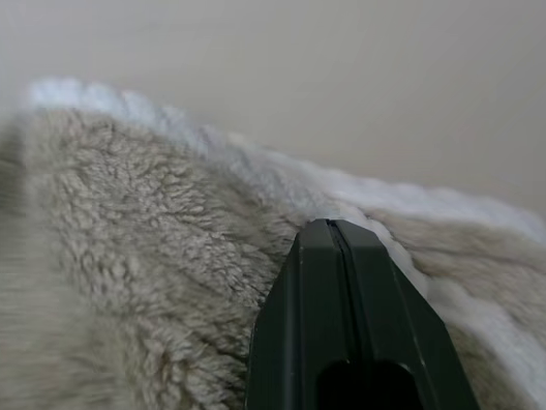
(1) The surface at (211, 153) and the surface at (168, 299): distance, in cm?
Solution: roughly 3.8 cm
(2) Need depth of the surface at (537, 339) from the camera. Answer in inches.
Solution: roughly 3.3 in
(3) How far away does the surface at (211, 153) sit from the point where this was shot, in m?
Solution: roughly 0.099 m
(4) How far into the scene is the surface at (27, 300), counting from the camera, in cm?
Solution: roughly 8.1 cm
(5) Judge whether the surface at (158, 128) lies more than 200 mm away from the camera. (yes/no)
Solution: no
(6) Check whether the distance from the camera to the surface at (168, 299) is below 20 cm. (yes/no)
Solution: yes
